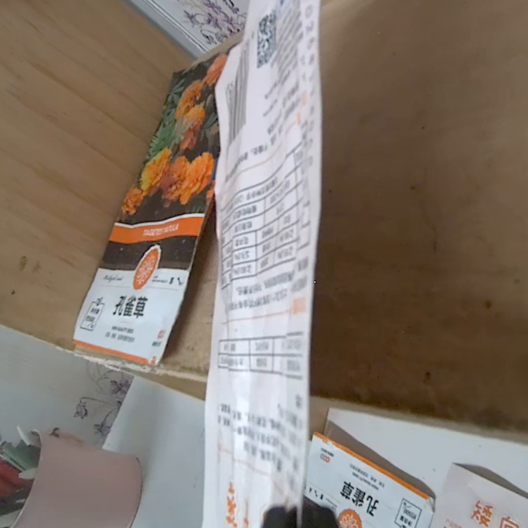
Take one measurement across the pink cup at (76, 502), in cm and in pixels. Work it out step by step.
Physical size: about 11.2 cm
Opposite edges: (30, 489), (133, 518)
Apparent size = sqrt((133 - 30)^2 + (518 - 489)^2) = 107 px
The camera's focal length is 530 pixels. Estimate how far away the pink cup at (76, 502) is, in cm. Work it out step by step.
Depth = focal length * physical size / apparent size = 530 * 11.2 / 107 = 55.5 cm
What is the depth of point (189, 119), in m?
0.31
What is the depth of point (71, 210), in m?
0.31
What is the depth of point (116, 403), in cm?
73.7
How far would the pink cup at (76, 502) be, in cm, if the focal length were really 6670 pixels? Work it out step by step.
Depth = focal length * physical size / apparent size = 6670 * 11.2 / 107 = 698.2 cm
